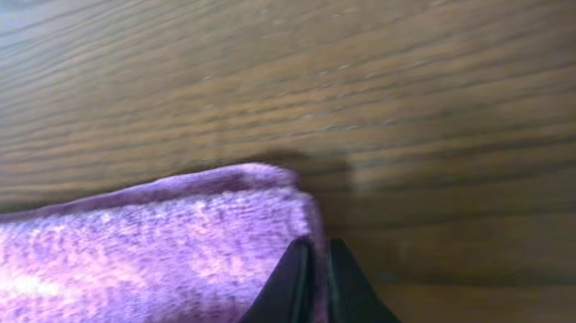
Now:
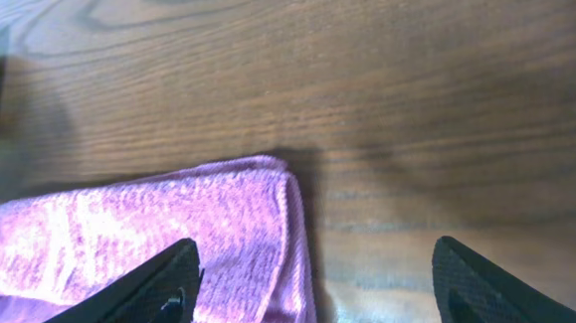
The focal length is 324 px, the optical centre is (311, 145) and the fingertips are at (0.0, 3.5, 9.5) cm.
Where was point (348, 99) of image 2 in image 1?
[316, 82]
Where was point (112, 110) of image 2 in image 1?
[24, 109]
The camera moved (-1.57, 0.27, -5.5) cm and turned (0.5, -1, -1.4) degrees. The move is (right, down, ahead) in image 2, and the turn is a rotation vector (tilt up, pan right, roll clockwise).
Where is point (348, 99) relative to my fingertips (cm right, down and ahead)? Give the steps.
Same point in image 1: (316, 82)
Lens distortion: small
Without the rotation = (316, 82) rotated by (-0.5, 1, 1.4) degrees = (323, 85)
Disparity in x = 323 − 348 = -25 px
Pixels from centre = 323 − 311 = 12 px
Depth = (focal length × move right − pixels from centre × move ahead) / disparity = (324 × (-1.57) − 12 × (-5.5)) / (-25) = (-508.68 − (-66)) / (-25) = -442.68 / (-25) = 17.7 cm
Right of the camera = (x − centre x) × depth / focal length = (348 − 311) × 17.7 / 324 = 2.0 cm
Down from the camera = (y − centre y) × depth / focal length = (99 − 145) × 17.7 / 324 = -2.5 cm
Offset = (right, down, depth) − fingertips = (2.0, -2.5, 17.7) − (0.0, 3.5, 9.5) = (2.0, -6.0, 8.2) cm
Between the fingers? no
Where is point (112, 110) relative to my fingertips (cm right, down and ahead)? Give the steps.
Same point in image 1: (24, 109)
Lens distortion: small
Without the rotation = (24, 109) rotated by (-0.5, 1, 1.4) degrees = (35, 106)
Disparity in x = 35 − 112 = -77 px
Pixels from centre = 35 − 311 = -276 px
Depth = (focal length × move right − pixels from centre × move ahead) / disparity = (324 × (-1.57) − (-276) × (-5.5)) / (-77) = (-508.68 − 1518) / (-77) = -2026.68 / (-77) = 26.3 cm
Right of the camera ≈ -16.3 cm
Down from the camera ≈ -2.9 cm
Offset = (right, down, depth) − fingertips = (-16.3, -2.9, 26.3) − (0.0, 3.5, 9.5) = (-16.3, -6.4, 16.8) cm
Between the fingers? no
